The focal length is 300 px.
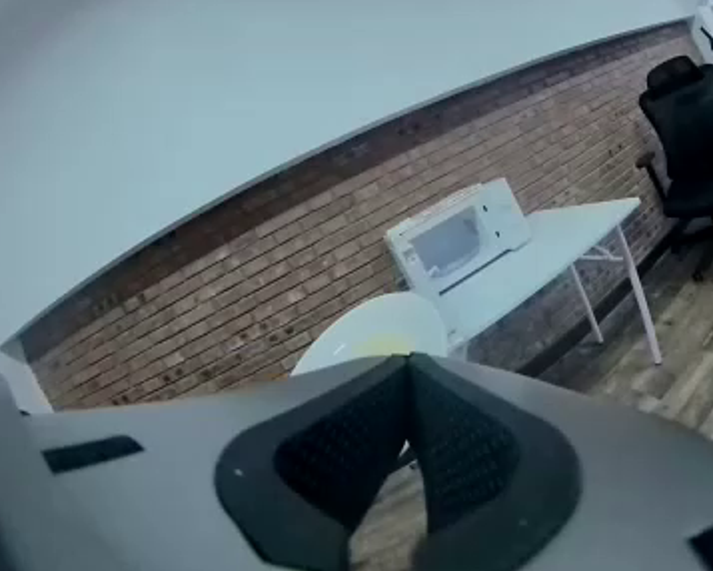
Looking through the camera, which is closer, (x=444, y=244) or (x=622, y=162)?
(x=444, y=244)

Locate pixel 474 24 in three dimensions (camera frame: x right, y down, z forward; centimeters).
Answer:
(50.3, -117.2, 96.9)

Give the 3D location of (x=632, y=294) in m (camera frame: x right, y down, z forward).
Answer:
(1.547, 0.136, 1.318)

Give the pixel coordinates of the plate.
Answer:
[368, 332]

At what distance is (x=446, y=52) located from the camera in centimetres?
99.5

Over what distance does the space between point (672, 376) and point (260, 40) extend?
211.9cm

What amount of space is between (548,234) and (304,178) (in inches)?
38.94

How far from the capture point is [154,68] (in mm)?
937

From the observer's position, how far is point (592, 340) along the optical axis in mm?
1306

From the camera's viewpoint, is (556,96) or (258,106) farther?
(556,96)

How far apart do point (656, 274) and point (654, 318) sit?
0.416 m

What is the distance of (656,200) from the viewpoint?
4.223 ft

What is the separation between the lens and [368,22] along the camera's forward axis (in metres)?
0.954

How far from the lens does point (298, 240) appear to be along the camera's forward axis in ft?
4.144

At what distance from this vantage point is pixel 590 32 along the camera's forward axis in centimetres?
97.6

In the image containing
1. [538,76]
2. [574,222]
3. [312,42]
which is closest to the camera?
[574,222]

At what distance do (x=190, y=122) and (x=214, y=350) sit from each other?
940 millimetres

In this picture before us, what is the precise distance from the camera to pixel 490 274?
936mm

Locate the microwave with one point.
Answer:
(460, 236)
